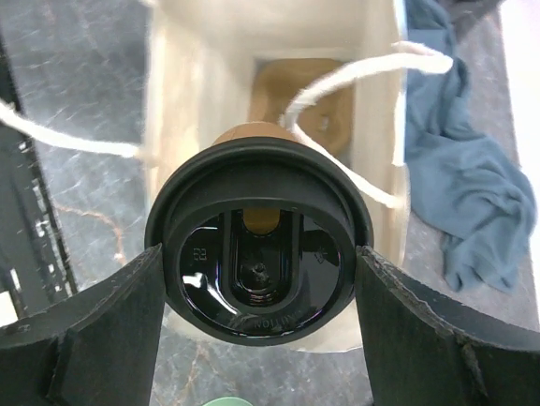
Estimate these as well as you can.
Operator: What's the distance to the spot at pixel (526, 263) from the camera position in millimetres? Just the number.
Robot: 711
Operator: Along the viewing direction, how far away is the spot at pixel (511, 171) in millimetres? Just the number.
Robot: 614
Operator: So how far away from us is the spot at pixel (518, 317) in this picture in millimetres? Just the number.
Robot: 703
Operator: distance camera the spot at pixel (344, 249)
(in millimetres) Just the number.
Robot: 140
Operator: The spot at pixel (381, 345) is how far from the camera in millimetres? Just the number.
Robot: 110
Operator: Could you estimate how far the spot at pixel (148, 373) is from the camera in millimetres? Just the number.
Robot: 117
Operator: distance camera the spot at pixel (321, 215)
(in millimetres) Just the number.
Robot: 133
